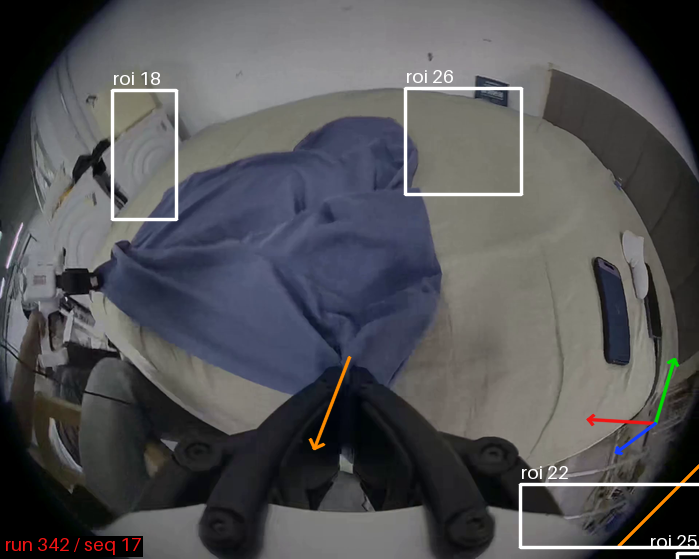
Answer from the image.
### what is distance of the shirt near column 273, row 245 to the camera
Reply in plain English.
It's about 211 mm away.

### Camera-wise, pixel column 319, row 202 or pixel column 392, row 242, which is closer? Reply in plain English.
Pixel column 392, row 242 is nearer.

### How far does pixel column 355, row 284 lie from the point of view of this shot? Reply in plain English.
Close to 178 mm.

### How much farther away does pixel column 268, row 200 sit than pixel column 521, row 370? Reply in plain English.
Pixel column 268, row 200 is farther by 127 mm.

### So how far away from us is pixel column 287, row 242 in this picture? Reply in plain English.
Close to 208 mm.

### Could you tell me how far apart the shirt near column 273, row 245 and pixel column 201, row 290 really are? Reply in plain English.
Around 103 mm, point to point.

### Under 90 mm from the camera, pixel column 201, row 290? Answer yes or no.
no

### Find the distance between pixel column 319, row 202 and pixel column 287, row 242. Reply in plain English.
My estimate is 67 mm.

